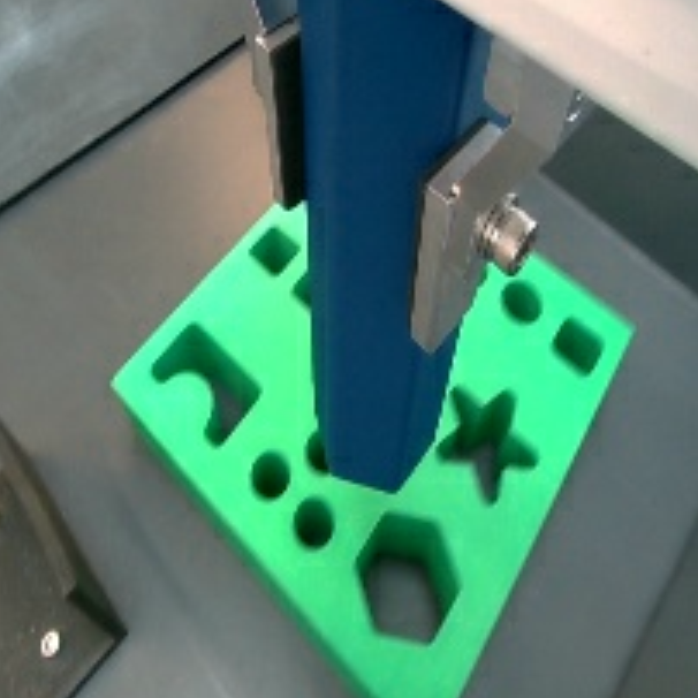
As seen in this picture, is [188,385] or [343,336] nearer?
[343,336]

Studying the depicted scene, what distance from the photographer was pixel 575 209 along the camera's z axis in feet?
1.477

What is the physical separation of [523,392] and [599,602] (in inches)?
4.07

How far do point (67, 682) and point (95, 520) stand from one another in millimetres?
71

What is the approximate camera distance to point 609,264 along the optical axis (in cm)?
42.6

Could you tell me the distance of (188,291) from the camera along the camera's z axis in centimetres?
40.7

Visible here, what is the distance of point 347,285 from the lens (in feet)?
0.494

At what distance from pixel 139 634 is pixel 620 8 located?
0.323m

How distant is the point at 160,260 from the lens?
0.419 m

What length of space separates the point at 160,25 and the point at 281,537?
391mm

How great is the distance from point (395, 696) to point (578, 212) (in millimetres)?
333

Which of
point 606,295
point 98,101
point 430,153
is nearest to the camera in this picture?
point 430,153

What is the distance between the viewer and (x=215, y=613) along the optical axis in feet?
1.021

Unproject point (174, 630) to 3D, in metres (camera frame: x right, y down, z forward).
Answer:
(-0.100, 0.121, 0.307)

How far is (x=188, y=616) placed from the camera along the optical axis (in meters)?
0.310

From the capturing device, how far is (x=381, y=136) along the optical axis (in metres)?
0.121

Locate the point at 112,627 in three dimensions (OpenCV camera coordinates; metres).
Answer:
(-0.129, 0.114, 0.290)

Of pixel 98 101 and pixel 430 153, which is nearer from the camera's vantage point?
pixel 430 153

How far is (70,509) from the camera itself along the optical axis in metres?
0.335

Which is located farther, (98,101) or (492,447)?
(98,101)

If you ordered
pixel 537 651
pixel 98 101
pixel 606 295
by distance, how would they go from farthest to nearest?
pixel 98 101, pixel 606 295, pixel 537 651

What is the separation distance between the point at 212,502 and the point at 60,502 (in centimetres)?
12.0

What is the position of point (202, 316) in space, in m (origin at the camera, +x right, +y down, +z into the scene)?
(-0.092, -0.016, 0.338)
